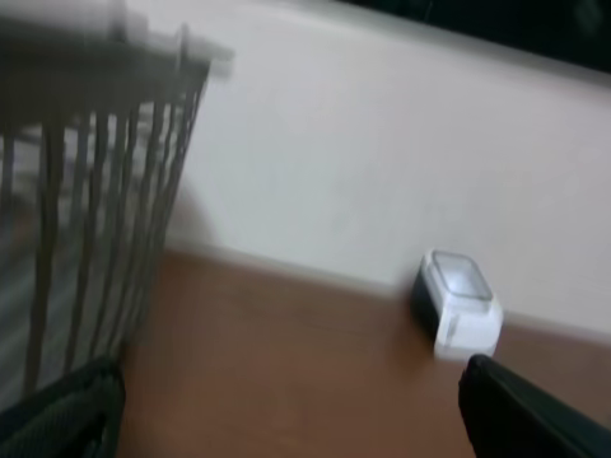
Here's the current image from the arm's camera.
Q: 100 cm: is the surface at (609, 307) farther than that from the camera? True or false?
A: false
